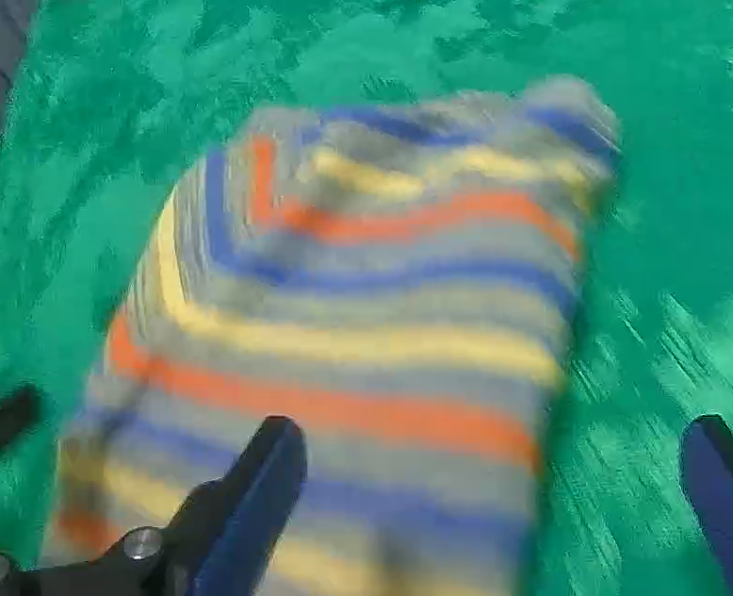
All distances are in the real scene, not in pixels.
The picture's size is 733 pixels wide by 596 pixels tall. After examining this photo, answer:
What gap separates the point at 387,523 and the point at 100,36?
654 millimetres

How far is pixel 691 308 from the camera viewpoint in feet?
0.58

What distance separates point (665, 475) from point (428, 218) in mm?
121

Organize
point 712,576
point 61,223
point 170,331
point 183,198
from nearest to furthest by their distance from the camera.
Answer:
point 712,576 < point 170,331 < point 183,198 < point 61,223

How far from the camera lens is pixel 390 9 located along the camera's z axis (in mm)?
356

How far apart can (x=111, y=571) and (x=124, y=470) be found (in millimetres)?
150

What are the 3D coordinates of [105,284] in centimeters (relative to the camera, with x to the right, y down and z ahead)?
(-15.2, -0.6, 31.4)

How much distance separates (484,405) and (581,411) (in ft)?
0.12

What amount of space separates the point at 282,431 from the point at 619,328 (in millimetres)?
126

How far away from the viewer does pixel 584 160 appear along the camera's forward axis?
20.8cm

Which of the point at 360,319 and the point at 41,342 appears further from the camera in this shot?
the point at 41,342

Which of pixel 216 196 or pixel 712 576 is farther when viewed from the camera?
pixel 216 196

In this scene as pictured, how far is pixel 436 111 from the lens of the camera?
9.88 inches

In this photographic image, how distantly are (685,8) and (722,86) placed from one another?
0.07m

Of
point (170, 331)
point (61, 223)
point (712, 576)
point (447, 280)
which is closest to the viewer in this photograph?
point (712, 576)

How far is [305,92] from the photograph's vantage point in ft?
1.10

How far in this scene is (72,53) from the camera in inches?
23.48

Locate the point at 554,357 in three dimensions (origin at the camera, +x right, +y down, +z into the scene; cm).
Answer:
(5.7, 1.9, 17.1)

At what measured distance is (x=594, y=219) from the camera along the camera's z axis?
0.21 meters

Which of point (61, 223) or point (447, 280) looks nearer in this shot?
point (447, 280)

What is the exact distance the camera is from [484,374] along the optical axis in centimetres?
16.9

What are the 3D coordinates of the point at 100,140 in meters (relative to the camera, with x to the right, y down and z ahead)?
(-0.220, -0.120, 0.423)

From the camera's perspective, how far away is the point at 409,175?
0.23 meters
